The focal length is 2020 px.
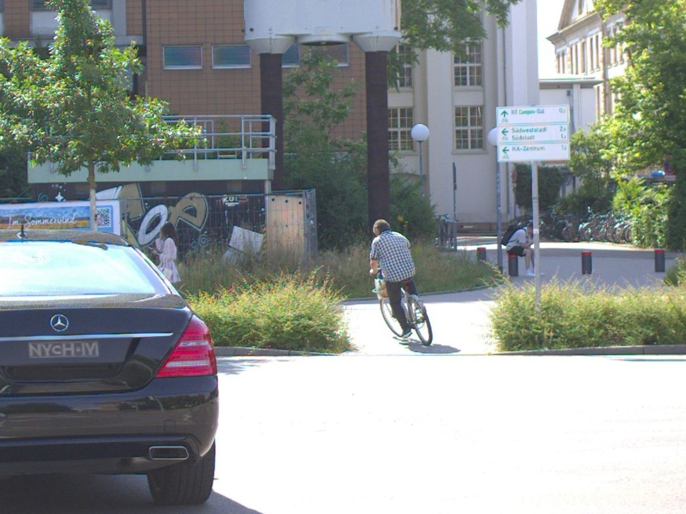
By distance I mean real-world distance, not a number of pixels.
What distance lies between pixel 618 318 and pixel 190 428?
746 inches

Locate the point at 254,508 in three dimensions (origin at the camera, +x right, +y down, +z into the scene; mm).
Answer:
(-472, 1338, 10819)

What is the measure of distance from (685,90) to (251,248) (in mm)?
30192

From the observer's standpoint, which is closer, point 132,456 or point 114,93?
point 132,456

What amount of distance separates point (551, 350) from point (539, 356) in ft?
1.17

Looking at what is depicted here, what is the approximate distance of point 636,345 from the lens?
90.9 ft

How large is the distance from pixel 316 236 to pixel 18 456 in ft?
101

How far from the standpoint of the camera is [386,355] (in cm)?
2764

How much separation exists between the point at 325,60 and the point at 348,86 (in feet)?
40.4

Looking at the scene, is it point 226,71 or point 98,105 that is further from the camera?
point 226,71

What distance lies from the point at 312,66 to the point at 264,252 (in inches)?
658

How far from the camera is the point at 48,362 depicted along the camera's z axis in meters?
9.31

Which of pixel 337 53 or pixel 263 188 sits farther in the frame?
pixel 337 53

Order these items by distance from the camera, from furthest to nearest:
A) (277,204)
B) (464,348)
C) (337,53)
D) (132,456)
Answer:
1. (337,53)
2. (277,204)
3. (464,348)
4. (132,456)

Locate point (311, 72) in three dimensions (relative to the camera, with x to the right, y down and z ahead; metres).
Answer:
(-0.85, -4.99, 54.82)

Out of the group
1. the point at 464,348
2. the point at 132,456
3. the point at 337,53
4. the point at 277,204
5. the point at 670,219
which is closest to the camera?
the point at 132,456

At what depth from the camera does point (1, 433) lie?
30.3 feet

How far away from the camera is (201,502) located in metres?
10.3

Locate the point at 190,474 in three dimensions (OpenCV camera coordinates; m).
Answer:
(-0.73, 1.03, 9.63)

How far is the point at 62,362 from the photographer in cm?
941

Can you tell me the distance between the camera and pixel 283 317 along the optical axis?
2839cm

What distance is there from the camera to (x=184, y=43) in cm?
6692

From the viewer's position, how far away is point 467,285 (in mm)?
39470
